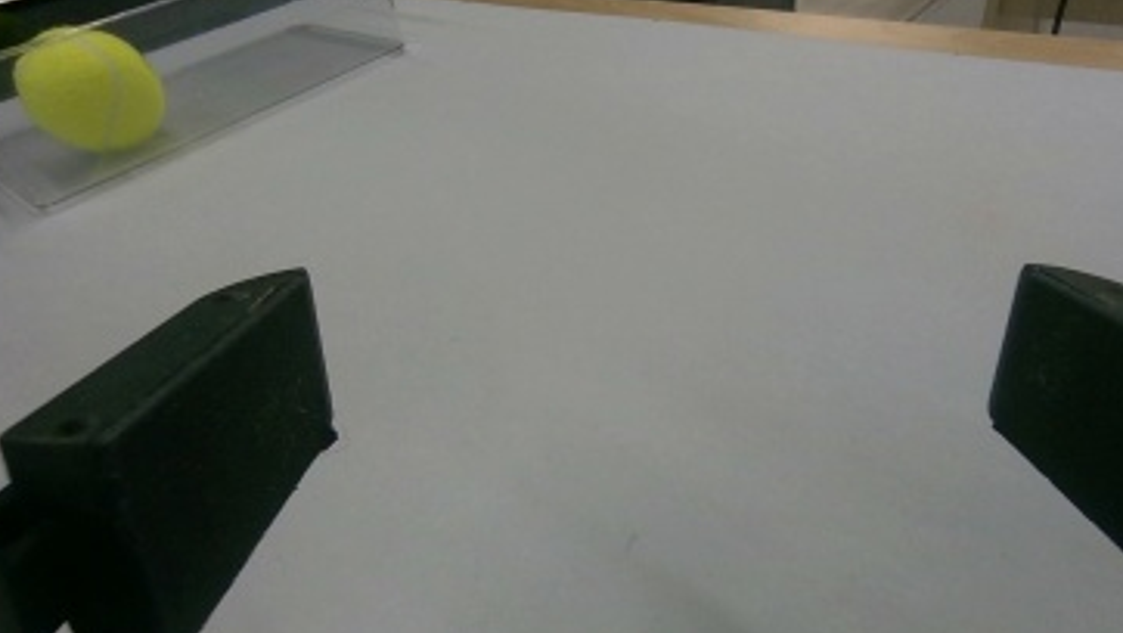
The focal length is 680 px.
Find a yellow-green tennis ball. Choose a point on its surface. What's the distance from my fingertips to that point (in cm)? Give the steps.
Where the fingertips would meet: at (662, 355), depth ≈ 11.2 cm
Yellow-green tennis ball: at (88, 82), depth ≈ 34.9 cm
Forward = object depth - fingertip depth = 34.9 - 11.2 = 23.7 cm
Right of the fingertips ≈ -28.0 cm
Down from the fingertips ≈ -12.5 cm
Straight-line distance = sqrt(forward^2 + right^2 + down^2) = sqrt(23.7^2 + (-28.0)^2 + (-12.5)^2) = 38.8 cm
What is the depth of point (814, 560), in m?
0.157
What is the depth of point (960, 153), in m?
0.273
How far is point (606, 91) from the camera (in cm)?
38.3
